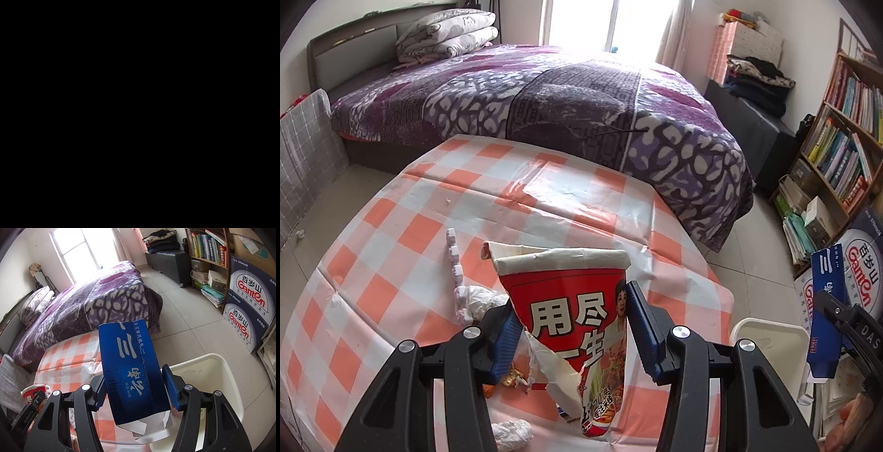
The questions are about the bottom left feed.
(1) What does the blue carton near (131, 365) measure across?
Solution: around 5.6 cm
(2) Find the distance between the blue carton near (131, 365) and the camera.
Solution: around 10.1 cm
